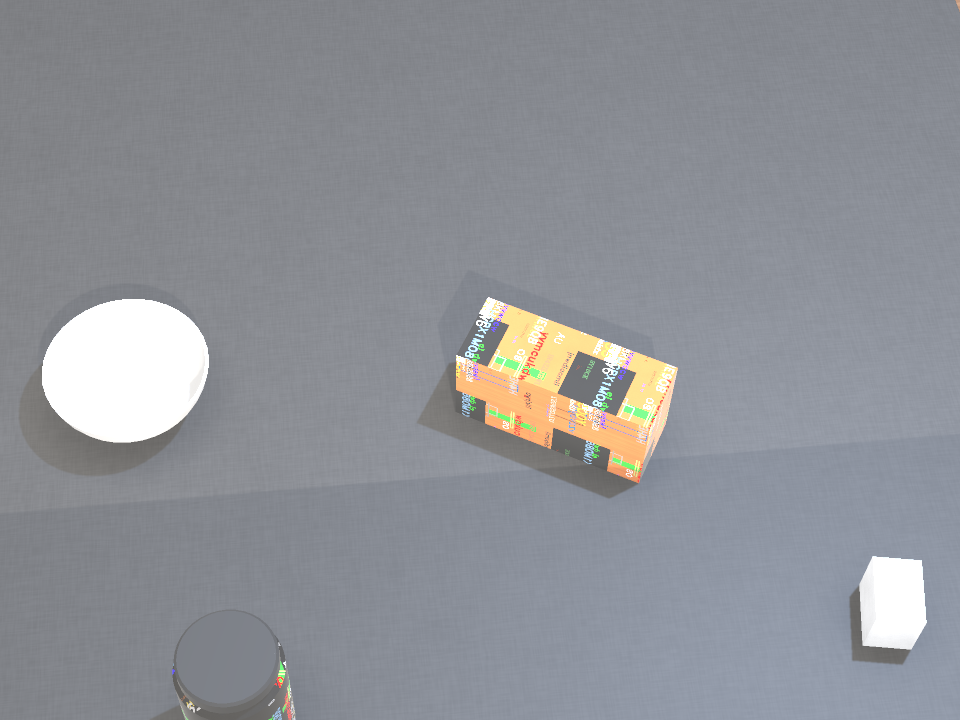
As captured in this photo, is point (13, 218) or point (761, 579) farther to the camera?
point (13, 218)

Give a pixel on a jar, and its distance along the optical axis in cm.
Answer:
(232, 670), 115.2 cm

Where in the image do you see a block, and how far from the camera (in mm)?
(892, 603), 1277 mm

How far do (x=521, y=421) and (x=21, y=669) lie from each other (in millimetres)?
439

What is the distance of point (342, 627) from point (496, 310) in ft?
0.93

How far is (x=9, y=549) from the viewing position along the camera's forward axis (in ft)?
4.41

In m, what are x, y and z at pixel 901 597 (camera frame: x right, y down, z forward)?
(0.320, 0.181, 1.280)

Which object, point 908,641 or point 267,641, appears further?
point 908,641

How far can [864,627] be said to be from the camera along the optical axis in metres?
1.31

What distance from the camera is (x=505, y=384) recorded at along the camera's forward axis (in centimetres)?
135.5

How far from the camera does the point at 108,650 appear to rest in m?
1.30

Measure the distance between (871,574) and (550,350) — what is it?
305 mm

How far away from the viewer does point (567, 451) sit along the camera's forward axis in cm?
139.6

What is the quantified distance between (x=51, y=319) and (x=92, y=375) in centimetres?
7.8

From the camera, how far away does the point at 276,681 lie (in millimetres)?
1166

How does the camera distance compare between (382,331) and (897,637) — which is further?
(382,331)

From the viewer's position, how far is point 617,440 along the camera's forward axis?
135.0cm

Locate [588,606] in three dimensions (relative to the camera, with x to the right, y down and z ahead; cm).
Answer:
(8.5, 19.4, 132.7)

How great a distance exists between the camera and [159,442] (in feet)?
4.59
